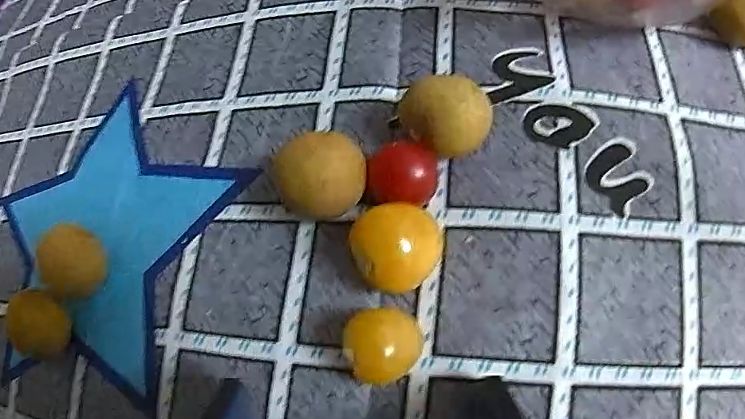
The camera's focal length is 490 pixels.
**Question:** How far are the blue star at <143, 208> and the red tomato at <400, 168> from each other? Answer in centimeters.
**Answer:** 9.5 cm.

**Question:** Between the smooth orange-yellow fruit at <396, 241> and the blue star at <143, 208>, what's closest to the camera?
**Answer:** The smooth orange-yellow fruit.

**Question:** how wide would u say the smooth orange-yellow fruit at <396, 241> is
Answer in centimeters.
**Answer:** 2.3 cm.

